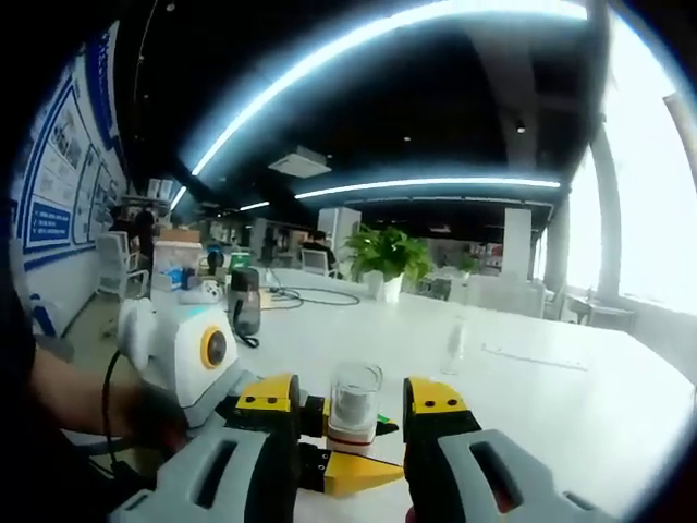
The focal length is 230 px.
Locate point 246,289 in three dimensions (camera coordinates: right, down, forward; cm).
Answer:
(-22.0, 4.0, 41.6)

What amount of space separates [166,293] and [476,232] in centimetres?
558.0

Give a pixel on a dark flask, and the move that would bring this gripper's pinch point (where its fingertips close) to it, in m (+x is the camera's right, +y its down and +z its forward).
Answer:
(244, 309), offset (-0.236, 0.026, 0.284)

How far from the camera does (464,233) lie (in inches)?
195.50

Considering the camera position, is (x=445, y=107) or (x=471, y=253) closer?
(x=445, y=107)

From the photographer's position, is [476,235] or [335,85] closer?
[335,85]

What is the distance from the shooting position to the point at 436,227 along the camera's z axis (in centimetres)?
512.2

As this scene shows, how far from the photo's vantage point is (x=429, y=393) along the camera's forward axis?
0.083 m

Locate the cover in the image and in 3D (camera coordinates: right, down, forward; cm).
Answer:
(354, 397), at (-0.2, 6.8, 11.0)

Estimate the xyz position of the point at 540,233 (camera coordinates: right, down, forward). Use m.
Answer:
(4.261, -0.825, 4.158)

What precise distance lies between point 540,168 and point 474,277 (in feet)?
10.170

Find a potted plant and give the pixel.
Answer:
(387, 258)

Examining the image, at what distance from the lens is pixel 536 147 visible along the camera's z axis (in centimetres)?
215.5

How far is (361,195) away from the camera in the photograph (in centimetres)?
497.1

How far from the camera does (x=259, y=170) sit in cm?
411.7

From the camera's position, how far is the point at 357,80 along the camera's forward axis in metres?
1.860

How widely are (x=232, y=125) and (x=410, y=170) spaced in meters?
3.005

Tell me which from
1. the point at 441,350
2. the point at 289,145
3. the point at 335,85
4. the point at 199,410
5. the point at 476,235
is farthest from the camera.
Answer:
the point at 476,235

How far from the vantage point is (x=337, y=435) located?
0.352 feet

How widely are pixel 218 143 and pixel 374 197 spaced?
345.5cm
